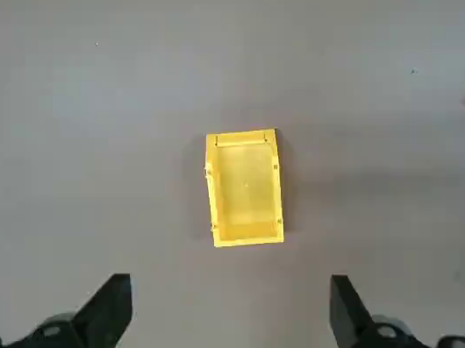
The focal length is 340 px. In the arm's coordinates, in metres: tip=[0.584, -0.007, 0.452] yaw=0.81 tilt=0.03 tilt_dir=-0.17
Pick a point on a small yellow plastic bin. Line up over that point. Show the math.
Small yellow plastic bin: pixel (242, 159)
Where the gripper would land: (245, 160)
Error right in the image ≈ -0.005 m
Error up in the image ≈ 0.004 m
Image right, in the arm's axes = (cos(yaw), sin(yaw)) = (cos(0.81), sin(0.81)) = (0.689, 0.724)
Image up, in the arm's axes = (-sin(yaw), cos(yaw)) = (-0.724, 0.689)
Move = error right × image right + error up × image up = -0.005 × (0.689, 0.724) + 0.004 × (-0.724, 0.689) = (-0.006, -0.001) m
Goal = tip + move = (0.584, -0.007) + (-0.006, -0.001) = (0.578, -0.008) m
Distance to move = √((-0.006)² + (-0.001)²) = 0.006 m
Already lined up (within 0.02 m)? 0.006 < 0.02, so yes
